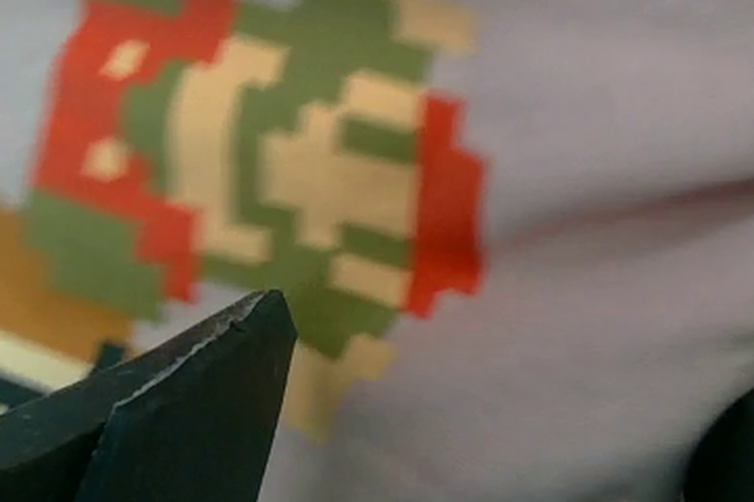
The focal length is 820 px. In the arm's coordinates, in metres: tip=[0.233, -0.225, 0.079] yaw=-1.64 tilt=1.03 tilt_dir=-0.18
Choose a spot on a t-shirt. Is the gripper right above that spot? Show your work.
T-shirt: pixel (621, 63)
Where the gripper would land: (471, 314)
Error right in the image ≈ 0.018 m
Error up in the image ≈ 0.036 m
Image right, in the arm's axes = (cos(yaw), sin(yaw)) = (cos(-1.64), sin(-1.64)) = (-0.069, -0.998)
Image up, in the arm's axes = (-sin(yaw), cos(yaw)) = (0.998, -0.069)
Move = error right × image right + error up × image up = 0.018 × (-0.069, -0.998) + 0.036 × (0.998, -0.069) = (0.035, -0.020) m
Target = tip + move = (0.233, -0.225) + (0.035, -0.020) = (0.268, -0.245) m
Length of the move = √(0.035² + (-0.020)²) = 0.040 m
Lined up (within 0.02 m)? 0.040 ≥ 0.02, so no
